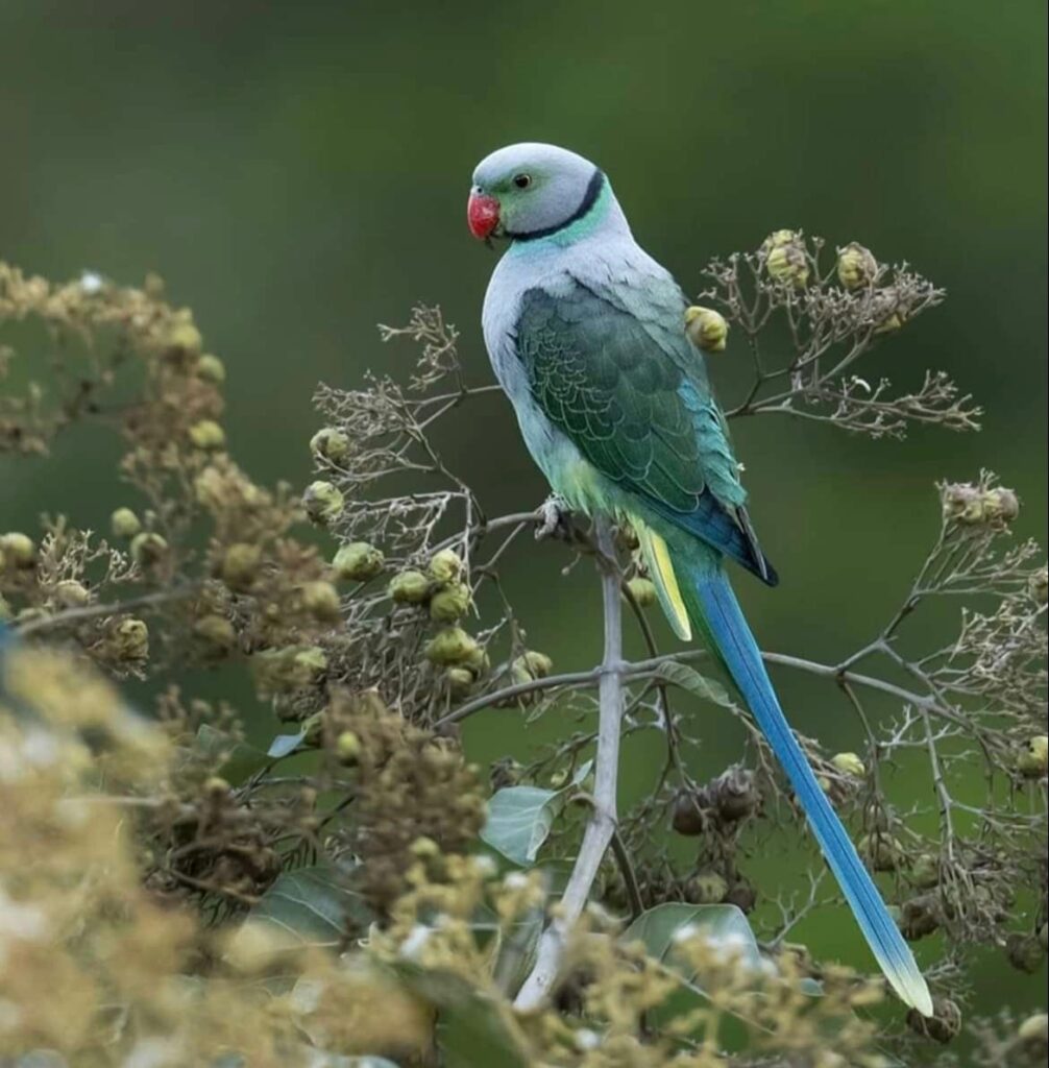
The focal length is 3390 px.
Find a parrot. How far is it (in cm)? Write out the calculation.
Pixel: (640, 444)
Opposite edges: (498, 149), (928, 1015)
Apparent size = √((928 − 498)² + (1015 − 149)²) = 967 px
Physical size ≈ 38.7 cm
Depth = focal length × physical size ÷ apparent size = 3390 × 38.7 ÷ 967 = 135.7 cm
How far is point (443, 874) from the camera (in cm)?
89.3
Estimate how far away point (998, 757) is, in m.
1.149
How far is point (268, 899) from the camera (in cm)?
98.7
